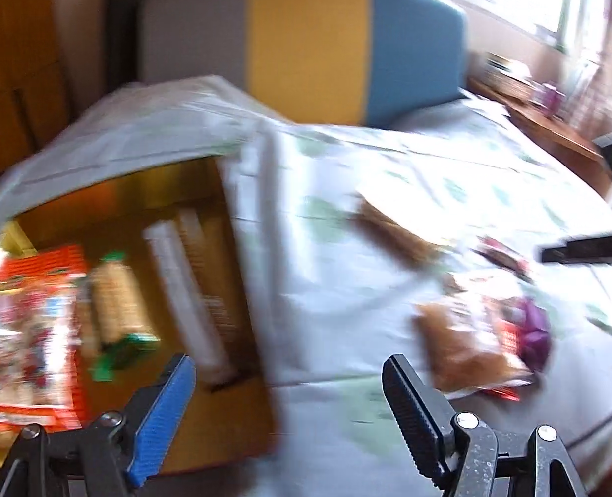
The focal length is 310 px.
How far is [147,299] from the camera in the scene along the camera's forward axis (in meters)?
0.222

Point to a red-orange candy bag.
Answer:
(17,335)

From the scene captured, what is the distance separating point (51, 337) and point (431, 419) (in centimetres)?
25.2

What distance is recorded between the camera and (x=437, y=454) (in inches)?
2.33

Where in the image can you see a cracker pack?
(116,305)

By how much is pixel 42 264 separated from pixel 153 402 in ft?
0.880

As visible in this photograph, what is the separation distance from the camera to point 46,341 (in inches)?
6.35

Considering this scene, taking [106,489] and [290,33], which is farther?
[290,33]

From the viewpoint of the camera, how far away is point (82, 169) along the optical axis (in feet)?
1.221

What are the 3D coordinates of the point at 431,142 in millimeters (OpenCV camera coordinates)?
(223, -190, 485)

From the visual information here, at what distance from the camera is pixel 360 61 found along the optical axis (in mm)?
829

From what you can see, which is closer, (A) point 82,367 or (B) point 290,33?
(A) point 82,367

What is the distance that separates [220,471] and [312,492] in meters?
0.057

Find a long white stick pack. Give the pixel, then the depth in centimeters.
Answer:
[186,296], 20.4 centimeters

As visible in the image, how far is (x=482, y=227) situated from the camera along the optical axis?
0.334 meters

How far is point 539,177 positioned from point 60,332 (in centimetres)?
77.9

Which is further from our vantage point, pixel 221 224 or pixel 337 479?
pixel 221 224

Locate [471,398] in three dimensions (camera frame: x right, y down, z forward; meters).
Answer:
(0.125, 0.108, 0.181)

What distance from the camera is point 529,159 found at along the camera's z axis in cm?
60.3

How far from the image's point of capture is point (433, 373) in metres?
0.195
